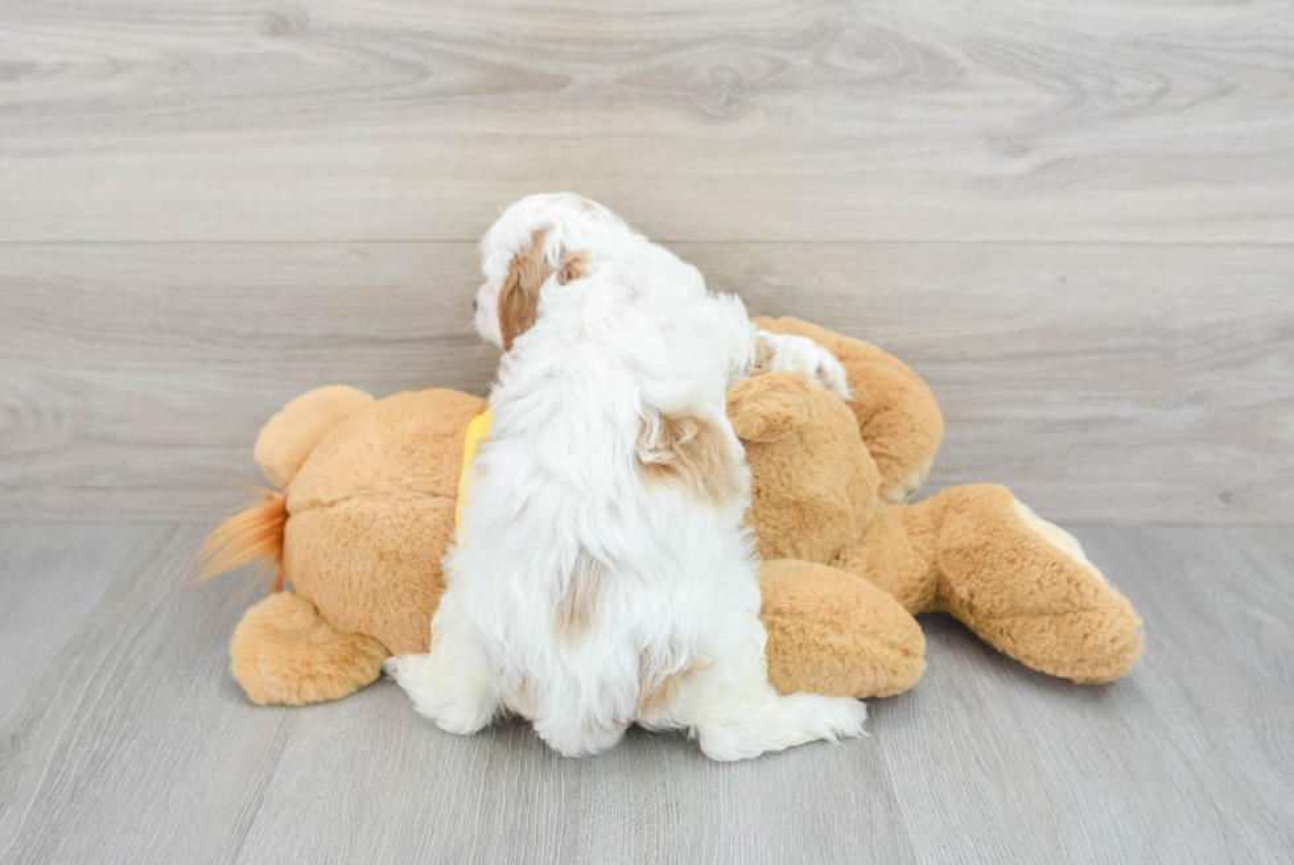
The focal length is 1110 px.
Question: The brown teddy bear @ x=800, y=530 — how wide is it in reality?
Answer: 20.4 centimetres

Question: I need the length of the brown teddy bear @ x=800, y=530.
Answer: 49.1 centimetres

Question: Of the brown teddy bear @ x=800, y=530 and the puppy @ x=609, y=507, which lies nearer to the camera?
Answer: the puppy

